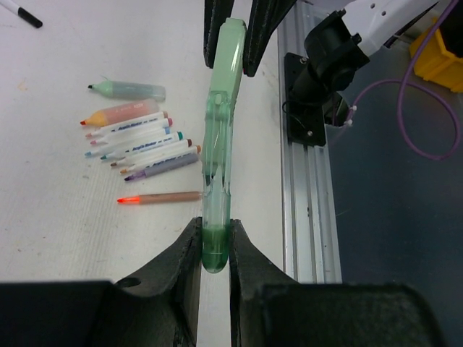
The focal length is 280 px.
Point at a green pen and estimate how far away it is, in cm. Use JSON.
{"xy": [227, 71], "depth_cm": 12.8}
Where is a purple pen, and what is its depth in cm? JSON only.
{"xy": [190, 158], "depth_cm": 39.2}
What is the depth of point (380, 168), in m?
0.52
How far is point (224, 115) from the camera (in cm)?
12.5
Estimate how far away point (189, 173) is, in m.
0.39
